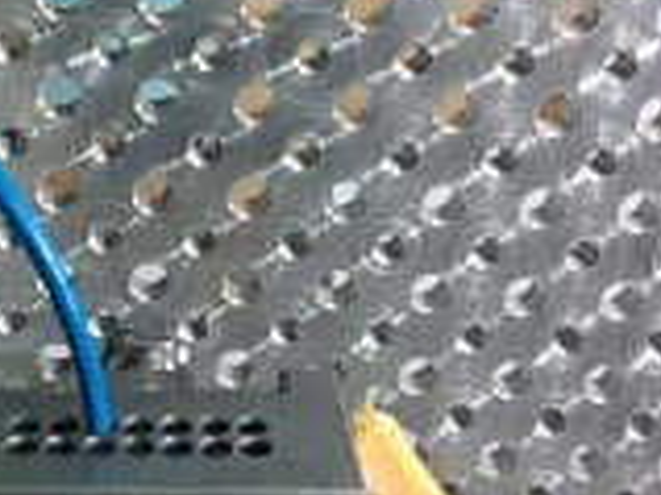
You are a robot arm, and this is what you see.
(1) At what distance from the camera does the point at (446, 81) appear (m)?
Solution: About 0.258 m
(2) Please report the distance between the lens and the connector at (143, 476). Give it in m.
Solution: About 0.111 m
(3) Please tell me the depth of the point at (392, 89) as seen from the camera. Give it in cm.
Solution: About 25.7 cm
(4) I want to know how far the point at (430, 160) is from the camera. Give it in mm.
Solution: About 264 mm
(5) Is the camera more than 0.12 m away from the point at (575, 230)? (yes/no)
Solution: Yes
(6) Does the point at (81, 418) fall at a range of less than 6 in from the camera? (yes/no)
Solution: Yes
